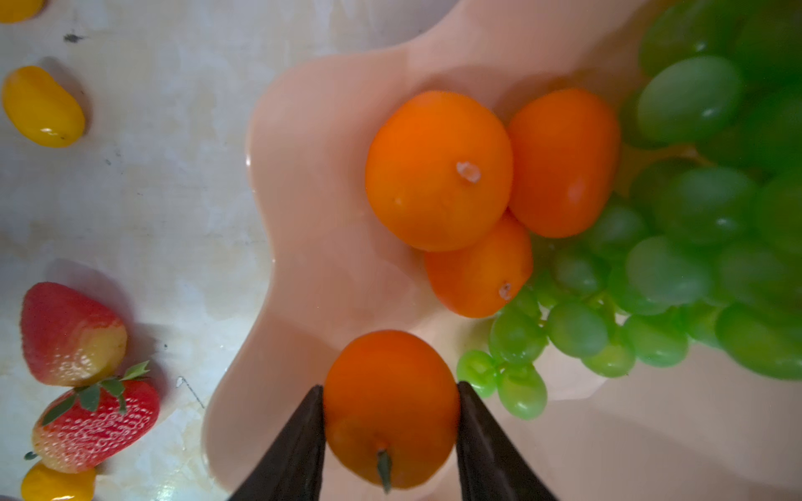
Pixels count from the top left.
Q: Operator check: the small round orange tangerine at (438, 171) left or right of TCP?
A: right
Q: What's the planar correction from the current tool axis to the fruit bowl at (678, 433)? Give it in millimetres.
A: right by 129, down by 42
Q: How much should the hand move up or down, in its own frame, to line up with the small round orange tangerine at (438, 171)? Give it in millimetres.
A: up by 70
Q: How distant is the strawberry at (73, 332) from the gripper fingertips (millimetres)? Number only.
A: 167
